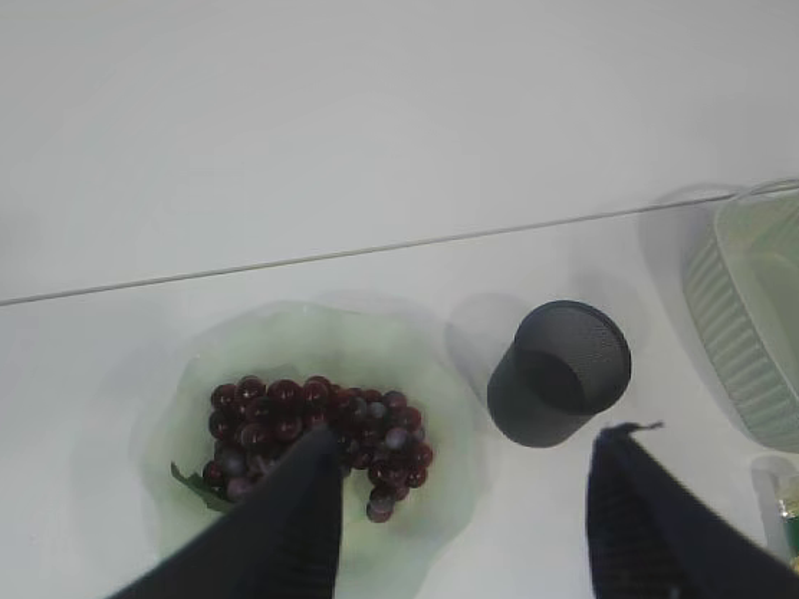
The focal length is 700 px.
I need the approach-axis distance from the fingertips to the grape at (x=224, y=395).
A) 32 centimetres
B) 17 centimetres
A) 32 centimetres
If the gripper were to line up with the grape at (x=224, y=395), would it shift left or right?
A) right
B) left
B) left
